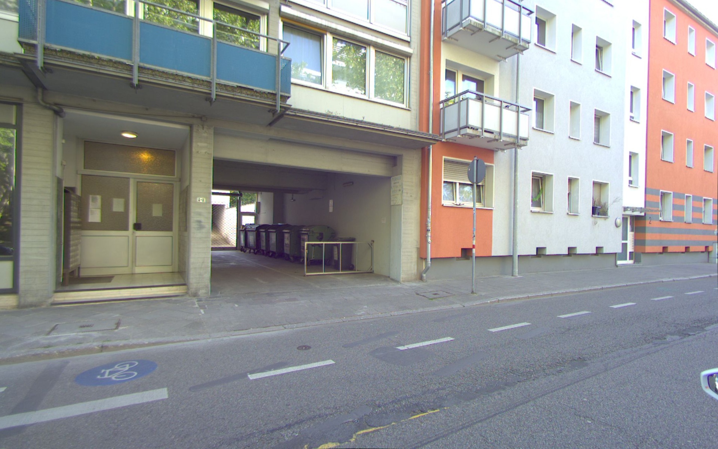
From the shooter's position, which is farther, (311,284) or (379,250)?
(379,250)

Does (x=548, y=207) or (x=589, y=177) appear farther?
(x=589, y=177)

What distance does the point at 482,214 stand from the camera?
452 inches

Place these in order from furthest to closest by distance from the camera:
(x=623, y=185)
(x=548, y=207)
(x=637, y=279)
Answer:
(x=623, y=185), (x=548, y=207), (x=637, y=279)

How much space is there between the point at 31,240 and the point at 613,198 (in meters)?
18.5

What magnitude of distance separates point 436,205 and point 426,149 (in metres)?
1.54

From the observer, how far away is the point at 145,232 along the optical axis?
918 cm

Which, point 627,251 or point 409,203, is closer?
point 409,203

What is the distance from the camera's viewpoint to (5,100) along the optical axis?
6053 mm

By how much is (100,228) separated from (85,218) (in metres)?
0.35

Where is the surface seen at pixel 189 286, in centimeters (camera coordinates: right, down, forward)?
(-346, 115, 738)

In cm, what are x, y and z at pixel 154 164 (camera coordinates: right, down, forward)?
(-518, -150, 919)

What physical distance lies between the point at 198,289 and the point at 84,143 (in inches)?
177

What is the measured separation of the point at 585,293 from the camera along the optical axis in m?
9.22

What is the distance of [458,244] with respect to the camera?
35.9 feet

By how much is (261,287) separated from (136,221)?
11.9ft

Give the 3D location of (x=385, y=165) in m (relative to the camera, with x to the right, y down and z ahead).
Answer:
(0.67, -1.69, 10.47)

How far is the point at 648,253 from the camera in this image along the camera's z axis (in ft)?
57.2

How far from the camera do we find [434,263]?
10.7 m

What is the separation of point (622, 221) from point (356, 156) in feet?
46.5

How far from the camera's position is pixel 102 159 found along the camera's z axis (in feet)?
28.6

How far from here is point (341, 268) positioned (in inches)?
480

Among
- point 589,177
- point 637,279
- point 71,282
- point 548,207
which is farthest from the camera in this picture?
point 589,177
